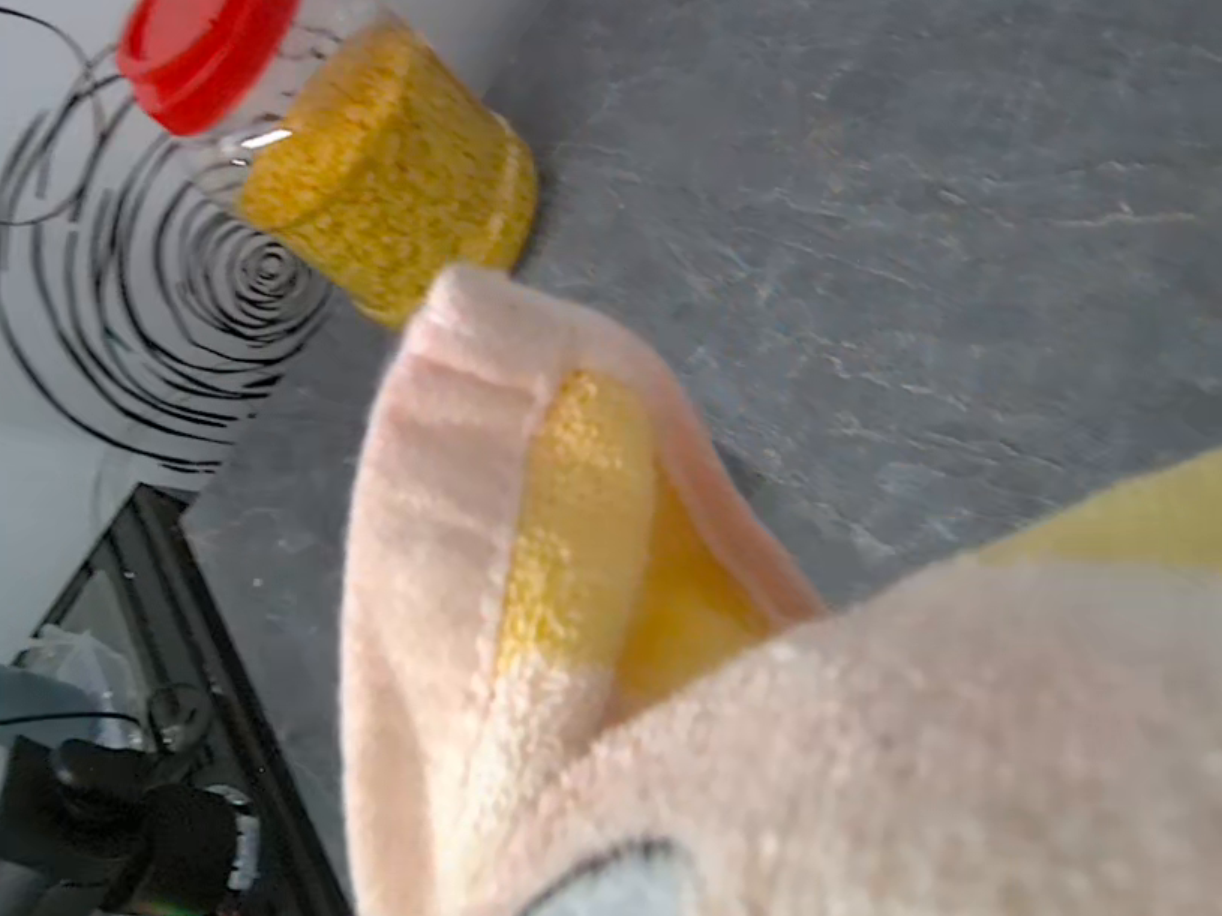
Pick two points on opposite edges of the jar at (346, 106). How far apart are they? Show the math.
Actual span ≈ 12.6 cm
Edge pixels: (244, 217), (414, 33)
Span in the image = sqrt((414 - 244)^2 + (217 - 33)^2) = 251 px
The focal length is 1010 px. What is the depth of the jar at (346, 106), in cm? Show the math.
Distance from the camera = focal length * actual span / span in the image = 1010 * 12.6 / 251 = 50.7 cm
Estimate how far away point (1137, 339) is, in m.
0.36
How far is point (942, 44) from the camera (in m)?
0.47
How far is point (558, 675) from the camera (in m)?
0.09
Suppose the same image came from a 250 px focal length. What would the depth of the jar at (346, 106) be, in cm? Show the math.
Distance from the camera = focal length * actual span / span in the image = 250 * 12.6 / 251 = 12.5 cm
